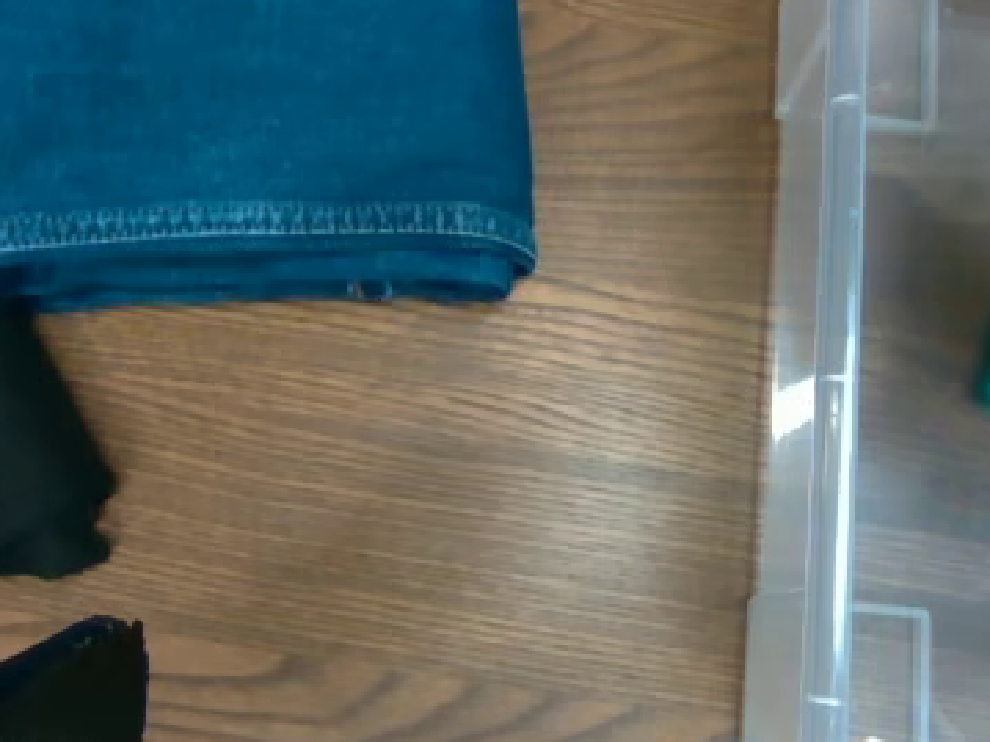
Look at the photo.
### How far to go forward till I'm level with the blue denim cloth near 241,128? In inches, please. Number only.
9.8

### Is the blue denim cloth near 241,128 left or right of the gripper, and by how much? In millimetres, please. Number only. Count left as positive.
117

